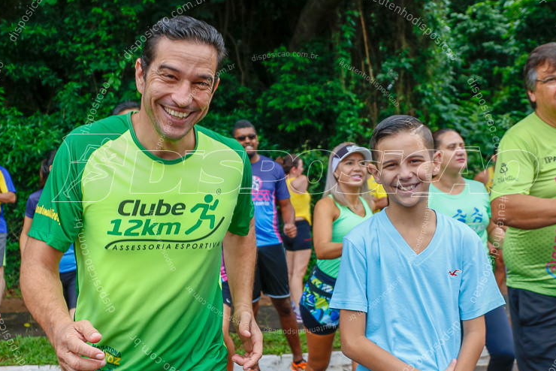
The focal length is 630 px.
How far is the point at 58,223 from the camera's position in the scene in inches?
84.8

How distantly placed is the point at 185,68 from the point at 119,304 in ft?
2.87

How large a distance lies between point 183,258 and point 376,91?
9286mm

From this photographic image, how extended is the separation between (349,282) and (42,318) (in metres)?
1.12

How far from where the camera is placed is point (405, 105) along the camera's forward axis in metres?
11.1

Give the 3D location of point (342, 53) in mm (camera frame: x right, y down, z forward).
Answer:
(1107, -2243, 10682)

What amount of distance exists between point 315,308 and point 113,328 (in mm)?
2135

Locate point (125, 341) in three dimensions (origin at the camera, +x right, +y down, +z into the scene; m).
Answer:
(-0.55, 0.56, 2.27)

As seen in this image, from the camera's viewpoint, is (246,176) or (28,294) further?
(246,176)

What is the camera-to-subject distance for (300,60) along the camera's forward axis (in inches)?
419

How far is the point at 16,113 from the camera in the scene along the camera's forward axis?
31.4 ft

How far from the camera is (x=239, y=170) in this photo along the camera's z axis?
2530mm

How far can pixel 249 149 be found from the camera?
21.1 feet

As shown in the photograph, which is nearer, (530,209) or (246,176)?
(246,176)

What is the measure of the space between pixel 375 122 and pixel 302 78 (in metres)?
1.52

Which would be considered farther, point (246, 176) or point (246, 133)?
point (246, 133)

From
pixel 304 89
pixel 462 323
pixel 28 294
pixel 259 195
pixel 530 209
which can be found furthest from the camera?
pixel 304 89

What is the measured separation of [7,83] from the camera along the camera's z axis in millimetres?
10438

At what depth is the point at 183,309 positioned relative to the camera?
91.0 inches

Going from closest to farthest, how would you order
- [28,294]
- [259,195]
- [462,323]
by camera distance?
[28,294], [462,323], [259,195]

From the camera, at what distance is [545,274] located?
11.2 ft

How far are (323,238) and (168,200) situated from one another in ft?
7.08

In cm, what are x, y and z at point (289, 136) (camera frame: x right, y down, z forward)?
(20, -83, 1056)
